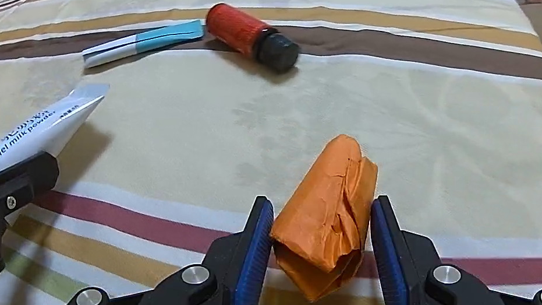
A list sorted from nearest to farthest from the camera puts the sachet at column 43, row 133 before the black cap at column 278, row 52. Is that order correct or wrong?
correct

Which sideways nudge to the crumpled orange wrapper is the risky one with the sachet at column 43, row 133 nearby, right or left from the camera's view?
left

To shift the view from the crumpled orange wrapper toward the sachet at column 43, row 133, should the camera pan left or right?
left

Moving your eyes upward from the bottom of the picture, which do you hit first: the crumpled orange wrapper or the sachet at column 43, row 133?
the crumpled orange wrapper

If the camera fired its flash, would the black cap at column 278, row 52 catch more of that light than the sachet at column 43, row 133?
no

